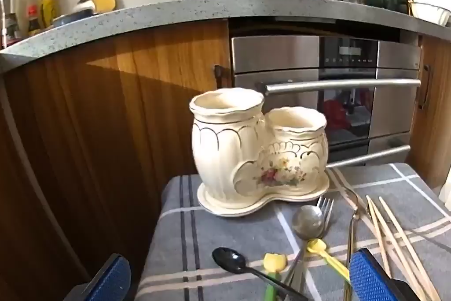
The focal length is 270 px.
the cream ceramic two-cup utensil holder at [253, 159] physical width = 6.4 inches
